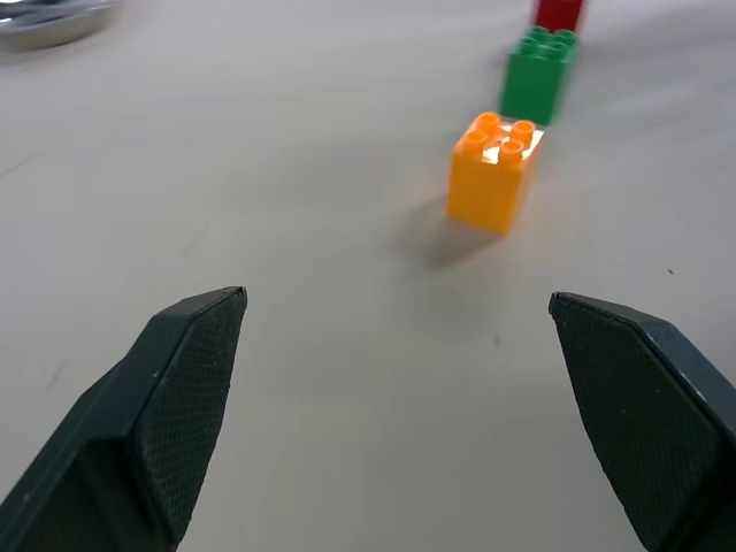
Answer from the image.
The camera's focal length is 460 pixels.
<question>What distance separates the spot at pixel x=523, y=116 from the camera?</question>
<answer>27.1 centimetres</answer>
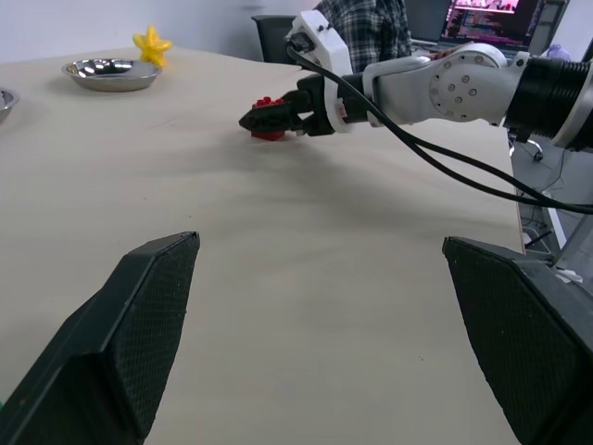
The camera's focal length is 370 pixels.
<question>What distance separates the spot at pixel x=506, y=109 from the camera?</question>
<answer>29.5 centimetres</answer>
